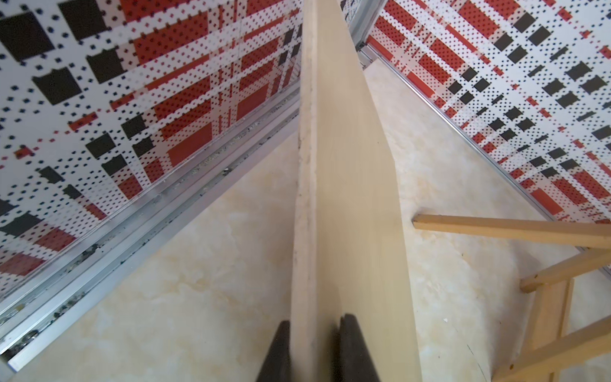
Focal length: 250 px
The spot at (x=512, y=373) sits 294 millimeters from the camera.
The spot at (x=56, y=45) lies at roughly 148 millimeters from the camera.
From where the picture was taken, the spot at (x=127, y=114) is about 224 millimeters away.
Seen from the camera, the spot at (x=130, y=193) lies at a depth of 310 millimeters.
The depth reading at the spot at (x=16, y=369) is 215 millimeters.
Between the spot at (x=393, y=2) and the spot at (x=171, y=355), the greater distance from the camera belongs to the spot at (x=393, y=2).
